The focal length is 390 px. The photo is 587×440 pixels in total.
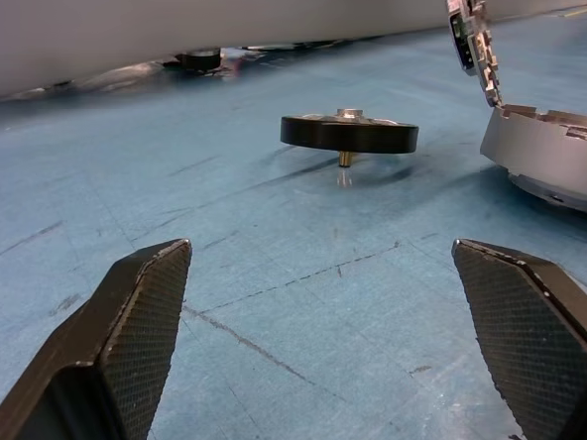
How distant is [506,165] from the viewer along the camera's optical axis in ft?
0.62

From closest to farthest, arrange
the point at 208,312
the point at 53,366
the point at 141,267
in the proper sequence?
the point at 53,366, the point at 141,267, the point at 208,312

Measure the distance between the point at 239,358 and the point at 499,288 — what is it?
84 mm

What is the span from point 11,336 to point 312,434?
118 millimetres

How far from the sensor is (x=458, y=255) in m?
0.10

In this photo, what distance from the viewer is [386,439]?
0.10m

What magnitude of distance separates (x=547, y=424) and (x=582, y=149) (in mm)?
136

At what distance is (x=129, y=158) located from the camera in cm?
27.9

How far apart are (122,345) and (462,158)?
24.0 cm

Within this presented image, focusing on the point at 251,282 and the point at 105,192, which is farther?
the point at 105,192

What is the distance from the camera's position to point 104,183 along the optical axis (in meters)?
0.25

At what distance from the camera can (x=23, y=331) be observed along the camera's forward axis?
146mm

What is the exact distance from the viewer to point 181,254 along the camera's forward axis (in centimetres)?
9.7

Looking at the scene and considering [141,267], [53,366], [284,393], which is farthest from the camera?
[284,393]

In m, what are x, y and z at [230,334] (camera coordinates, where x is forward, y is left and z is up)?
(0.139, 0.022, -0.041)

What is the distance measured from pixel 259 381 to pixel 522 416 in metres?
0.07

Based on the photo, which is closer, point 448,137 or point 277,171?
point 277,171

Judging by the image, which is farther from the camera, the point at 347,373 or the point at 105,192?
the point at 105,192

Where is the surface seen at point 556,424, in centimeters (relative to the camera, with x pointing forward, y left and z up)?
(6.6, -4.5, -3.5)

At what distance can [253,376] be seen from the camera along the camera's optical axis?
0.407ft

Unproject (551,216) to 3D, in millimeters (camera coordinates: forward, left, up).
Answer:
(190, -126, 2)

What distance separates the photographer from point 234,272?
6.61 inches

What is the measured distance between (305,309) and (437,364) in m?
0.05
